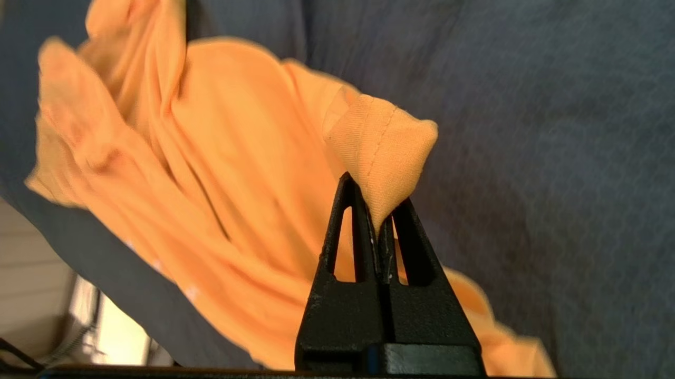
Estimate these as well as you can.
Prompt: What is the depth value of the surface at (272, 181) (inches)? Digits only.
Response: 9.6

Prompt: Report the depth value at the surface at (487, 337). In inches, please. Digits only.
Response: 6.7

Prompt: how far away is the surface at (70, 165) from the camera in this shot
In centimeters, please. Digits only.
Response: 36.8

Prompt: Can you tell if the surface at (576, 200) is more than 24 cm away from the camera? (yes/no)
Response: No

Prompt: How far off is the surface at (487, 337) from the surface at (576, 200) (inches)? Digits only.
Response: 3.3

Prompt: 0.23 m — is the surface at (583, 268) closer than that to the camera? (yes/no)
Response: Yes

